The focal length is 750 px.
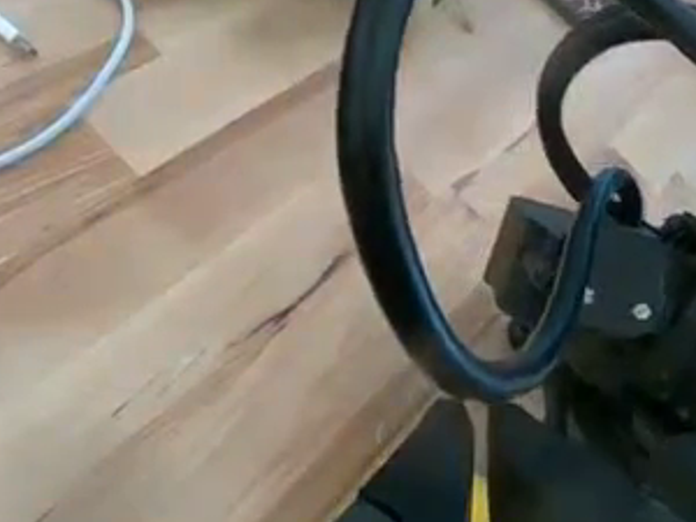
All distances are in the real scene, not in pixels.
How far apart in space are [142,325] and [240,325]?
38 millimetres

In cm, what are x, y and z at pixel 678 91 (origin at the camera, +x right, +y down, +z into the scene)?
(23.7, -12.1, 52.7)

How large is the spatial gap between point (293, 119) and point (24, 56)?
0.12m

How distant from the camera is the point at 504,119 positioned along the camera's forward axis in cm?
43.8

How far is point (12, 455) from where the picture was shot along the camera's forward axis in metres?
0.26

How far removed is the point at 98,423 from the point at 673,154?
39.5 cm

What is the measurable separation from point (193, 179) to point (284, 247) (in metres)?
0.05

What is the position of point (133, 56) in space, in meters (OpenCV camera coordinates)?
(-0.098, -0.094, 0.365)

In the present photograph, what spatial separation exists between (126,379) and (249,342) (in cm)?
5.1

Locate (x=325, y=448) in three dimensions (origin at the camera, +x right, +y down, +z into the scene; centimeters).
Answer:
(-0.9, 7.6, 30.1)

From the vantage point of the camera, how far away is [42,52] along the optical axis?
0.35 m

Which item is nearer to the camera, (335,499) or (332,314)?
(335,499)

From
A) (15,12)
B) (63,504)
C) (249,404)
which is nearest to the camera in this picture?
(63,504)

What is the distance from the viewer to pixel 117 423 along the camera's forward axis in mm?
278

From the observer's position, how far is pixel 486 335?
35.6cm

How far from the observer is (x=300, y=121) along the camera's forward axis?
381 millimetres

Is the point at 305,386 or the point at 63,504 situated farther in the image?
the point at 305,386

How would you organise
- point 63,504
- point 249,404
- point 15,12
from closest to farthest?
1. point 63,504
2. point 249,404
3. point 15,12

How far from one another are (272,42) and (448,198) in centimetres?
12.1

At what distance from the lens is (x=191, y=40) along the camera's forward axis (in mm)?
382

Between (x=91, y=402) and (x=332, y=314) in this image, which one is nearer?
(x=91, y=402)

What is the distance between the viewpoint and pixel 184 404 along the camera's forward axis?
0.29 m

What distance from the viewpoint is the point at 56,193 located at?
31.6cm
